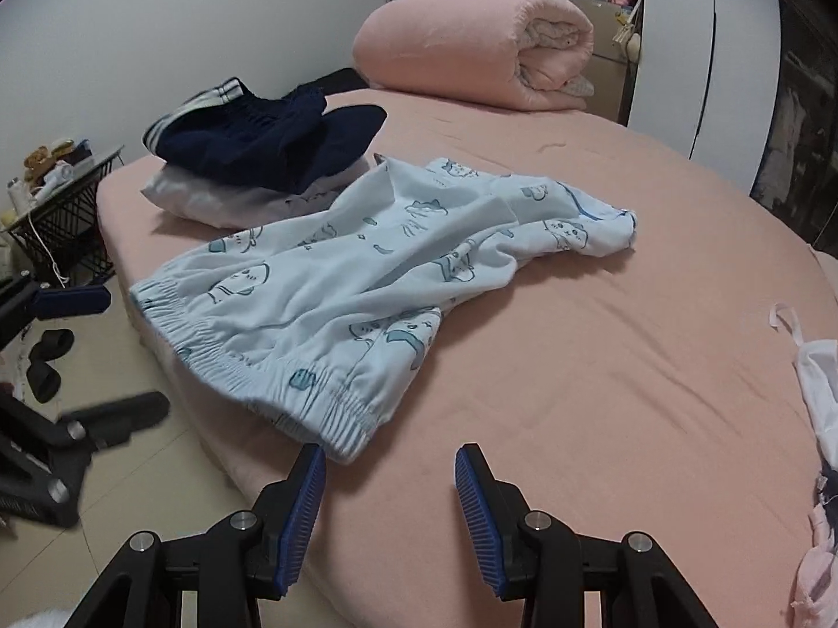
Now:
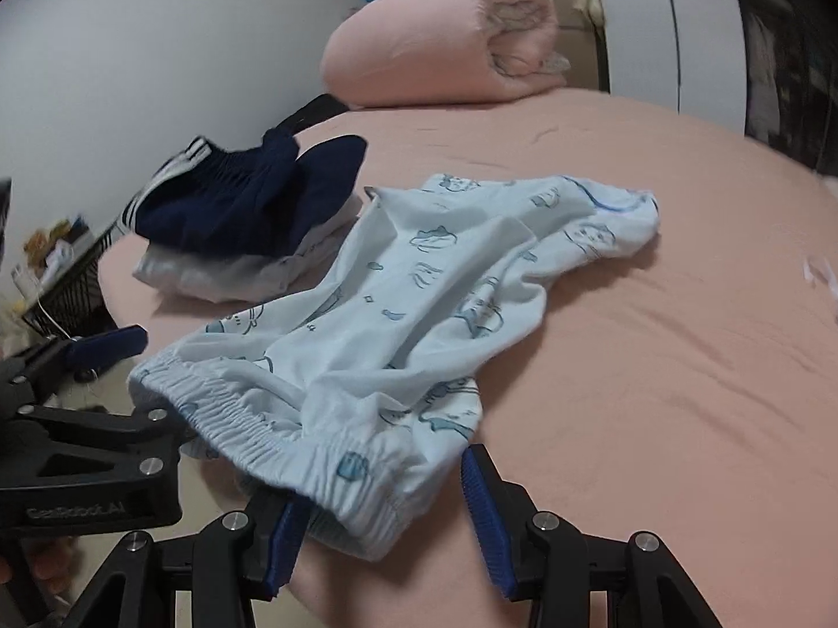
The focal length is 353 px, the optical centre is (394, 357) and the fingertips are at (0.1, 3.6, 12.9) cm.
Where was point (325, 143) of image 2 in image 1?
[349, 107]
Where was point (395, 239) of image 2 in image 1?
[393, 203]
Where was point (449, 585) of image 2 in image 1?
[395, 486]
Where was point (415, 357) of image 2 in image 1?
[394, 286]
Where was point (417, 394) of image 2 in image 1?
[389, 310]
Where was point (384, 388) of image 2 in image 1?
[363, 306]
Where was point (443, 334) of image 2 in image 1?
[420, 274]
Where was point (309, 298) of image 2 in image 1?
[308, 222]
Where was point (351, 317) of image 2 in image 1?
[345, 246]
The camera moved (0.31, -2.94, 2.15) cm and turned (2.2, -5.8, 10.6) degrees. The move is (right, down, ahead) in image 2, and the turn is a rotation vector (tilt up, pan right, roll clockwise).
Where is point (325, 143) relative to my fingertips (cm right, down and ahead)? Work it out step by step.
Same point in image 1: (349, 107)
Lens distortion: too large to triangulate
Depth: about 24.4 cm
Right of the camera: about -5.6 cm
Down from the camera: about -17.4 cm
Offset = (right, down, depth) - fingertips = (-5.6, -17.4, 24.4) - (0.1, 3.6, 12.9) = (-5.7, -21.0, 11.5) cm
Between the fingers? no
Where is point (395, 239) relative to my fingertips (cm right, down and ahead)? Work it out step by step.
Same point in image 1: (393, 203)
Lens distortion: too large to triangulate
Depth: about 25.8 cm
Right of the camera: about 0.1 cm
Down from the camera: about -9.0 cm
Offset = (right, down, depth) - fingertips = (0.1, -9.0, 25.8) - (0.1, 3.6, 12.9) = (0.0, -12.6, 12.9) cm
Between the fingers? no
